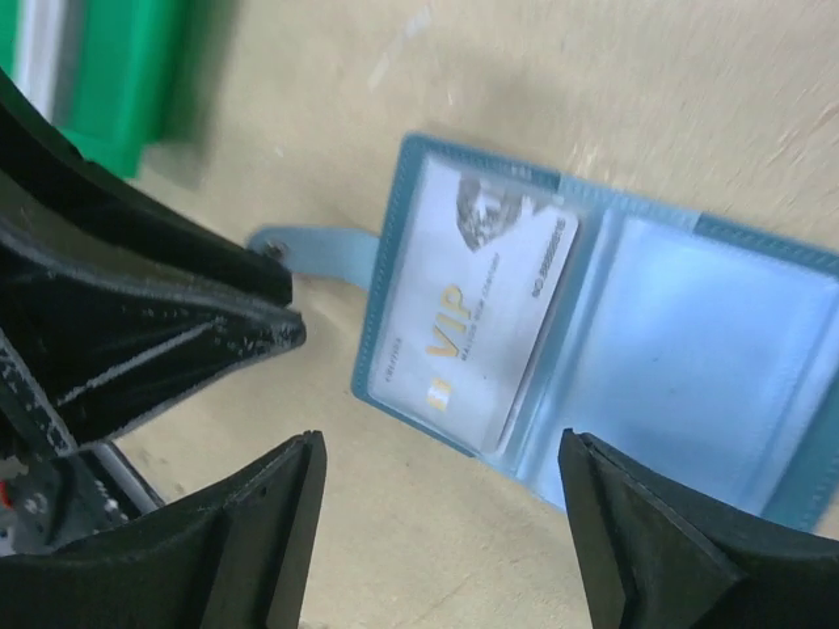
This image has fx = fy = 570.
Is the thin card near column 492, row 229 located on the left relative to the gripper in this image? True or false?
False.
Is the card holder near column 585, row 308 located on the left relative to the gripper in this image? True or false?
False.
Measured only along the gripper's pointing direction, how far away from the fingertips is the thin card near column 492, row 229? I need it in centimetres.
Roughly 6.3 cm ahead of the tips.
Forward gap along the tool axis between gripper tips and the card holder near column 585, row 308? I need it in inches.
The card holder near column 585, row 308: 1.4 in.
